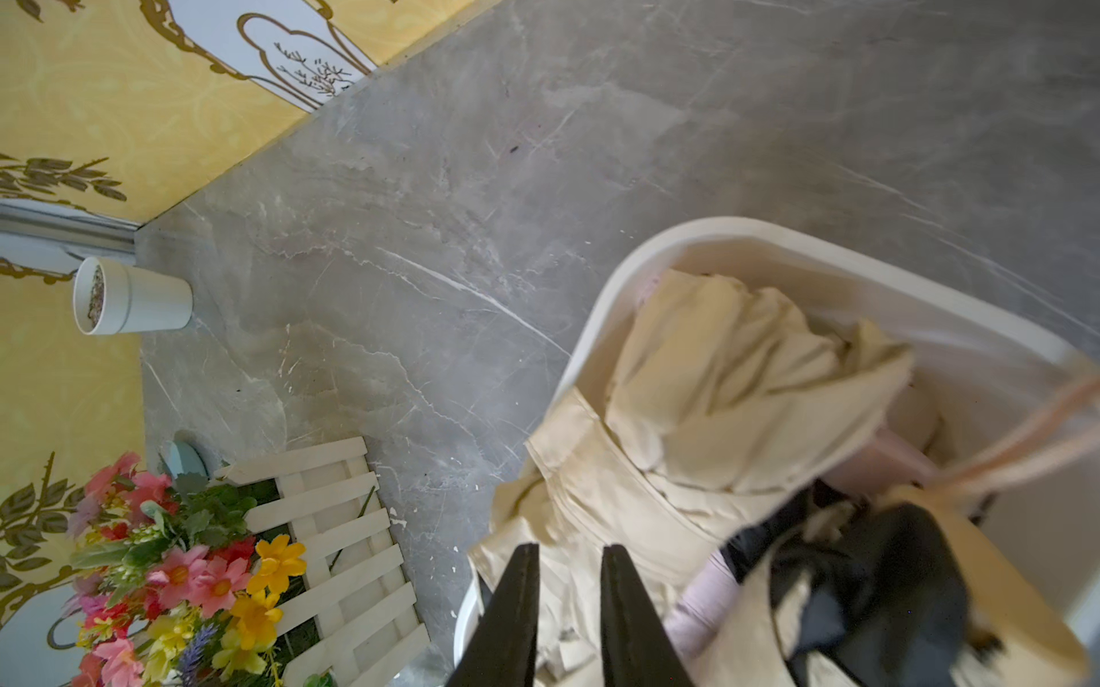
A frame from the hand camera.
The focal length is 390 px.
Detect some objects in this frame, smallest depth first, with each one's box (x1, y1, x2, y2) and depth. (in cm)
black cloth: [770, 504, 969, 687]; 10.6 cm
beige cloth: [469, 271, 913, 685]; 13.7 cm
colorful artificial flower: [144, 611, 197, 682]; 22.8 cm
colorful artificial flower: [131, 586, 166, 621]; 23.9 cm
colorful artificial flower: [147, 545, 208, 609]; 24.0 cm
colorful artificial flower: [187, 558, 251, 619]; 24.4 cm
colorful artificial flower: [212, 627, 273, 681]; 25.1 cm
colorful artificial flower: [247, 534, 307, 595]; 25.8 cm
colorful artificial flower: [230, 589, 283, 650]; 25.8 cm
colorful artificial flower: [210, 535, 256, 563]; 26.8 cm
colorful artificial flower: [121, 472, 175, 524]; 26.9 cm
white picket fence planter: [217, 437, 430, 687]; 33.4 cm

